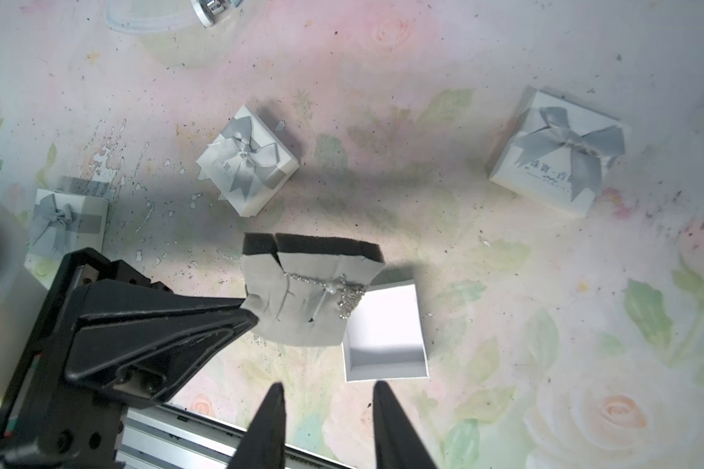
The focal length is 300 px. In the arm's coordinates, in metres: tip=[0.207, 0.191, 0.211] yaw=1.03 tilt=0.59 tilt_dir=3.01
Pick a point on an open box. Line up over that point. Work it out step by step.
Open box: at (386, 344)
Where the gripper would land: (379, 295)
Error right in the picture: about 0.006 m
Error up in the picture: about -0.043 m
Picture right, in the arm's axes = (cos(yaw), sin(yaw)) = (cos(1.03), sin(1.03)) = (0.515, 0.857)
Picture up, in the arm's axes = (-sin(yaw), cos(yaw)) = (-0.857, 0.515)
Move = error right * picture right + error up * picture up = 0.006 * (0.515, 0.857) + (-0.043) * (-0.857, 0.515) = (0.040, -0.017) m
Goal = tip + move = (0.207, 0.191) + (0.040, -0.017) = (0.247, 0.174) m
Length of the move = sqrt(0.040^2 + (-0.017)^2) = 0.043 m
Lined up already (within 0.02 m)? 0.043 >= 0.02, so no
